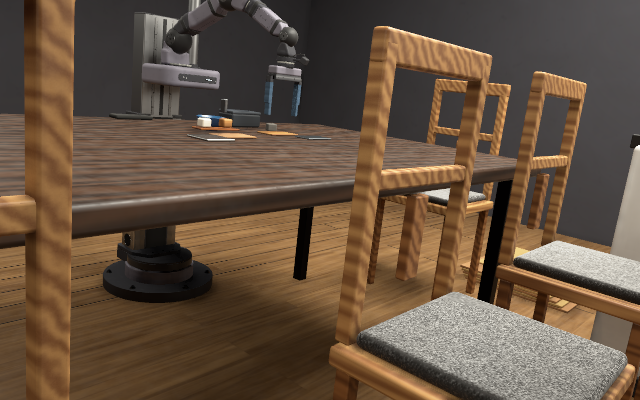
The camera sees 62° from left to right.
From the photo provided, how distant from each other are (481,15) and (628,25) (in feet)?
3.83

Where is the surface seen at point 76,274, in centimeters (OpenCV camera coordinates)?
(-110.9, 33.9, 242.5)

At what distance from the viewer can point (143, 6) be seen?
4.51 m

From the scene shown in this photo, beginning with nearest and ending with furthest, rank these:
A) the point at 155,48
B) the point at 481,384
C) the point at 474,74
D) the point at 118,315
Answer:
1. the point at 481,384
2. the point at 474,74
3. the point at 118,315
4. the point at 155,48

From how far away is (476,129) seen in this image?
117.3cm

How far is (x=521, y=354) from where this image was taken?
3.142 feet

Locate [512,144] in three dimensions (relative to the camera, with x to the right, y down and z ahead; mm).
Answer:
(1638, -472, 4531)

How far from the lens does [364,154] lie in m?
0.92

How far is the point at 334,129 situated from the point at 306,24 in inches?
153.24

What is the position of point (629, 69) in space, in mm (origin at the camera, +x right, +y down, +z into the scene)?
(2271, -957, 3907)

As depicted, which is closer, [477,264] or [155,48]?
[155,48]

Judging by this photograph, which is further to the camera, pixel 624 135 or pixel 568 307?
pixel 624 135

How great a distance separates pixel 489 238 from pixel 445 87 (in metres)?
1.07

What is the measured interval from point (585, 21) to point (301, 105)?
3057 millimetres

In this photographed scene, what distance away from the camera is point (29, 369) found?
56.7cm

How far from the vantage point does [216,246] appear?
3044 millimetres

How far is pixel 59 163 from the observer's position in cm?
52.3

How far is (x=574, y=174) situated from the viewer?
13.845 ft

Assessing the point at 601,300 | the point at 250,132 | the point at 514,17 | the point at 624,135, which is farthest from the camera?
the point at 514,17

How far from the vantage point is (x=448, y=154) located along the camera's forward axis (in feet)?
6.13

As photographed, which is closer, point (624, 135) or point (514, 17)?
point (624, 135)

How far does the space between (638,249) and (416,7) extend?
3768 mm

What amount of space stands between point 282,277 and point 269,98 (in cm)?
106.3
